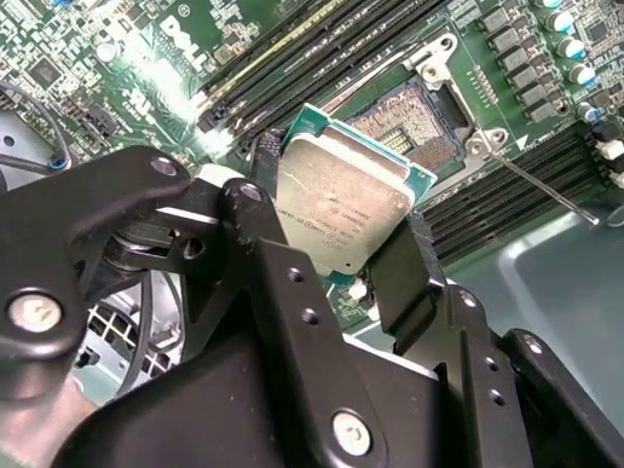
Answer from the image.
Relative to the camera, the cpu near (346, 209) sits at a depth of 6 inches.
The distance from the camera to the spot at pixel (200, 155) comes out to 10 inches.
As the crow flies, the spot at pixel (200, 155) to the cpu near (346, 209) is 5 inches.
